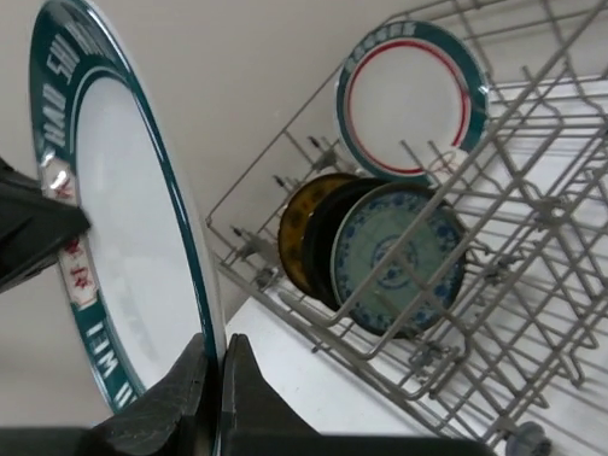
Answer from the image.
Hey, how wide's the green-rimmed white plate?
18.7 centimeters

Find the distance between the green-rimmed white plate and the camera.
58.1 centimeters

